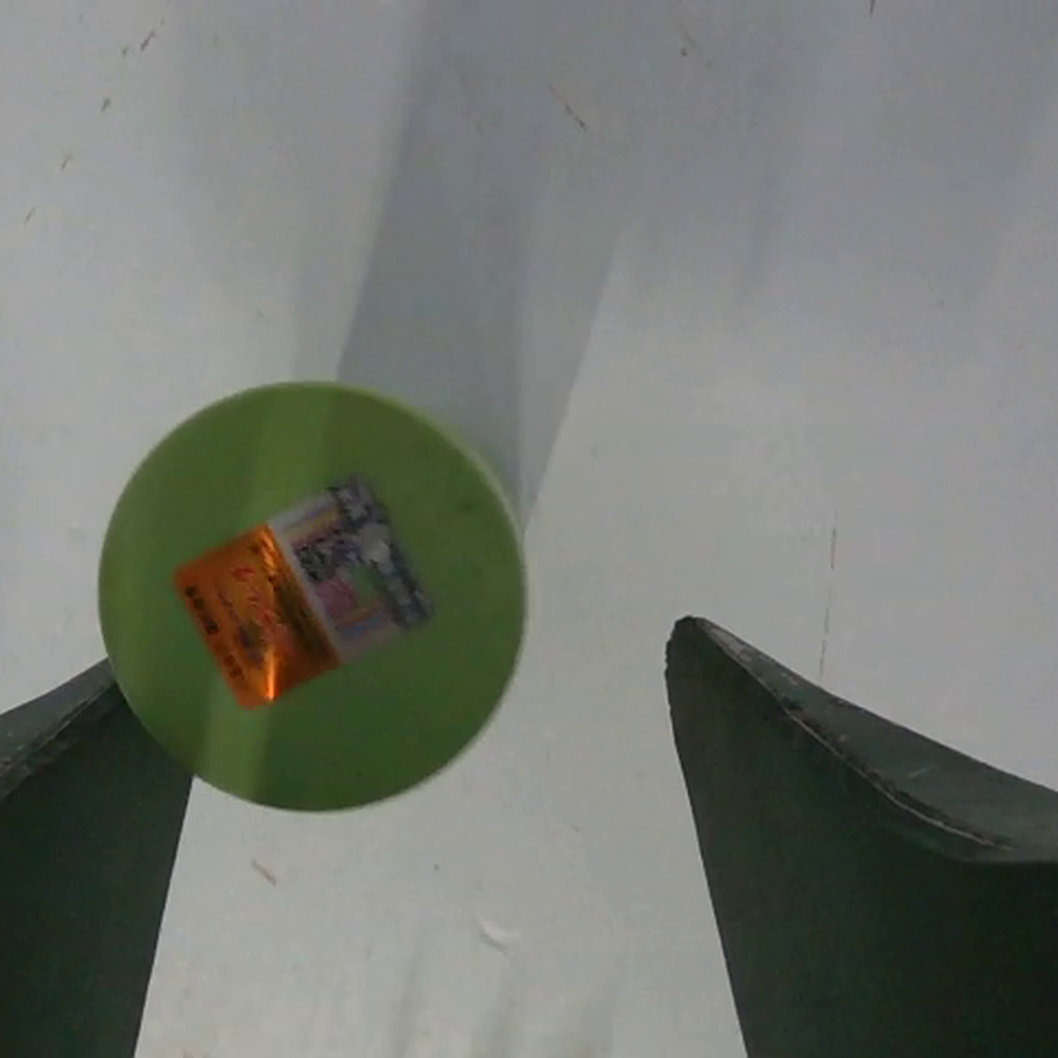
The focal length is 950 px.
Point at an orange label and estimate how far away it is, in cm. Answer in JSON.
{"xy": [241, 589], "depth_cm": 10.7}
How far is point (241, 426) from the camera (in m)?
0.106
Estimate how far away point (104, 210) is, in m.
0.212
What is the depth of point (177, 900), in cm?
22.2
